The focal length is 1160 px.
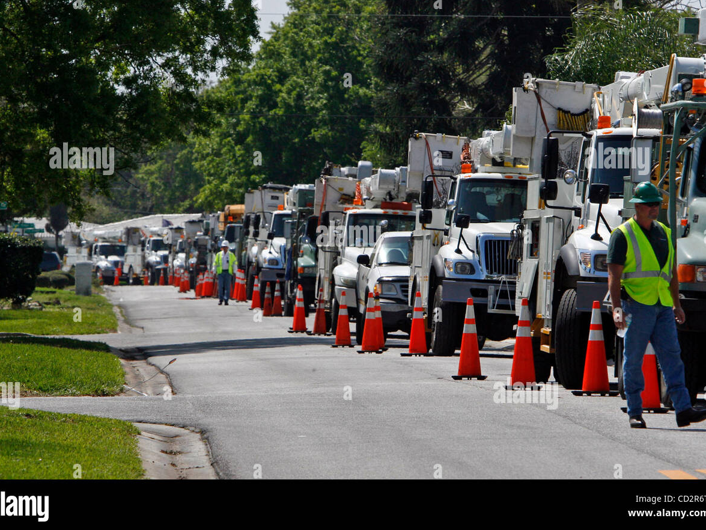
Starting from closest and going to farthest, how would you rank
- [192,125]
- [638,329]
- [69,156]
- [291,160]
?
[638,329] → [69,156] → [192,125] → [291,160]

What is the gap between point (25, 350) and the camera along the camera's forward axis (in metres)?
16.9

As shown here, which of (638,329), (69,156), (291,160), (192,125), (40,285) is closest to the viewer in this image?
(638,329)

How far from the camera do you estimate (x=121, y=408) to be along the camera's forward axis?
11904 mm

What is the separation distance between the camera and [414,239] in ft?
63.1

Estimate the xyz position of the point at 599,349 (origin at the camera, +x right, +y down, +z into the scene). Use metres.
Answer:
(2.43, 0.83, 11.42)

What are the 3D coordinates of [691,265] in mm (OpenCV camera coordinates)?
(3009, 0, 10309)

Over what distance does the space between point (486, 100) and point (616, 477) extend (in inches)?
1270

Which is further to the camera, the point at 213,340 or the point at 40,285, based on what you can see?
the point at 40,285

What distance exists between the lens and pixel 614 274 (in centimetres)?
948

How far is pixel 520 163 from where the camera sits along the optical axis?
59.3 feet

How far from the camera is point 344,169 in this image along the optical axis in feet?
99.4

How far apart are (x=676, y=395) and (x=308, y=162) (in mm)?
48908

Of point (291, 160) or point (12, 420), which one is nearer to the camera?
point (12, 420)

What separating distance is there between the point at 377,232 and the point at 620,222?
1157cm

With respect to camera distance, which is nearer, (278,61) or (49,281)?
(49,281)

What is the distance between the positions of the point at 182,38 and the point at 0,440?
51.6ft

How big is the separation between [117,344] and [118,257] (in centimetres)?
4721

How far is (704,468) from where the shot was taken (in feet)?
25.1

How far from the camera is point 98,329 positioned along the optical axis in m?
25.0

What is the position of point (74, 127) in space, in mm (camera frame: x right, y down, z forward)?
(-4835, -2376, 20061)

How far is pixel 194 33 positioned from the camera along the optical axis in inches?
932

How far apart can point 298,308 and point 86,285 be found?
783 inches
